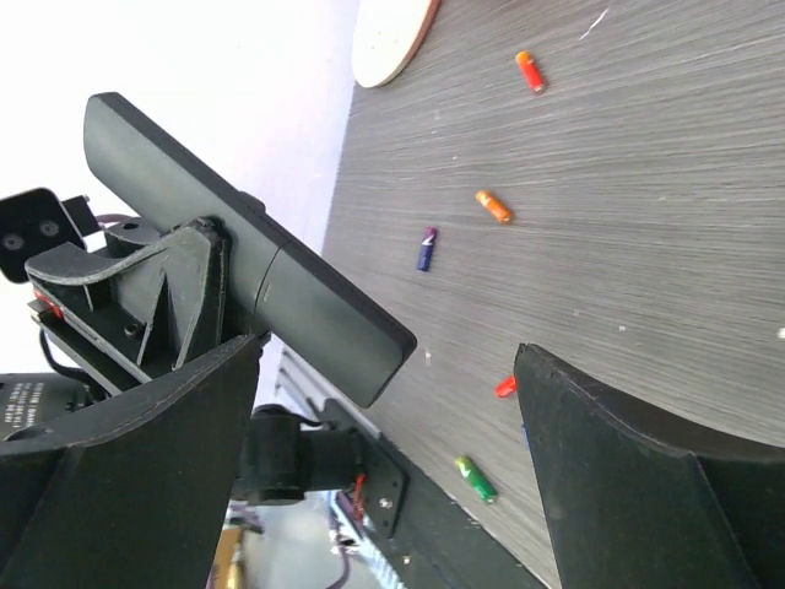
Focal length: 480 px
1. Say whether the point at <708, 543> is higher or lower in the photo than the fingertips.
Lower
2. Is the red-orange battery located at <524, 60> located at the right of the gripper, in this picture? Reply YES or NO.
YES
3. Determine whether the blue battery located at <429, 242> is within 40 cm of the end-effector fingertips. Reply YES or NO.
YES
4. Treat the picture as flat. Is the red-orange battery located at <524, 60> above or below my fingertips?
Above
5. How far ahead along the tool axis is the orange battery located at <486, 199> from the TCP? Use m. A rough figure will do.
~0.23 m
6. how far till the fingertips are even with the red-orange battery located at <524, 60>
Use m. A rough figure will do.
~0.30 m
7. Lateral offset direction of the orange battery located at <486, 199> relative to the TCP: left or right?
Right
